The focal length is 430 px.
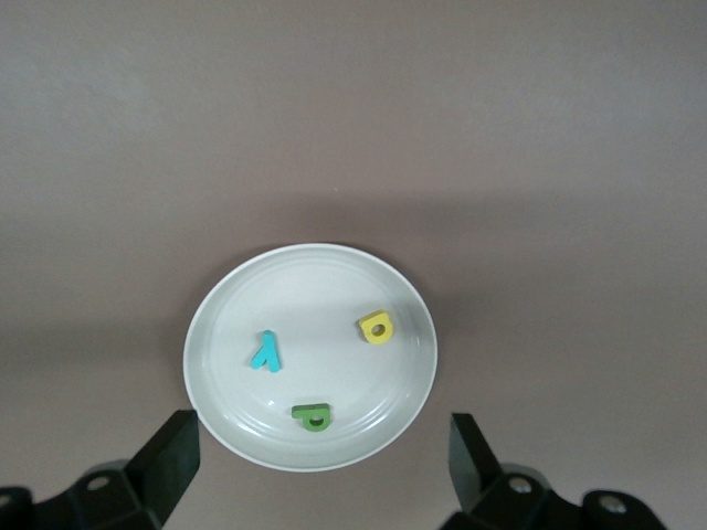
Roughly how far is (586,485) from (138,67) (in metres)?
0.549

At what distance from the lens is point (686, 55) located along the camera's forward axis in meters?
0.338

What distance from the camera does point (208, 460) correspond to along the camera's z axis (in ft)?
1.222

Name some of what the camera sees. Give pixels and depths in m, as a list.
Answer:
- plate [330,288]: 0.341 m

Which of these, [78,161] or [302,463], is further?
[302,463]

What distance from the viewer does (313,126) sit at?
0.313 m

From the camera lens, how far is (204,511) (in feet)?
1.264

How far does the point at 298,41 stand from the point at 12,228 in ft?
0.798

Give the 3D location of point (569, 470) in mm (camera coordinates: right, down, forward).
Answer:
(216, 207, 430)

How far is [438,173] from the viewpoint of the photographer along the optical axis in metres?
0.335

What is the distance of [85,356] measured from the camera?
1.094 feet

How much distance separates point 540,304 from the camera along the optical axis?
37.7cm

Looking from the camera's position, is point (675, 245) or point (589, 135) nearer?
point (589, 135)

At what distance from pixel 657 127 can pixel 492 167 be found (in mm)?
146

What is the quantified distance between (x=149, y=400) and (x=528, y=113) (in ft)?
1.256

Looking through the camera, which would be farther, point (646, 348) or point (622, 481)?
point (622, 481)

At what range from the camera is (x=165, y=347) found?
0.341 metres

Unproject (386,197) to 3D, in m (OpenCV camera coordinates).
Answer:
(0.023, -0.054, 0.334)
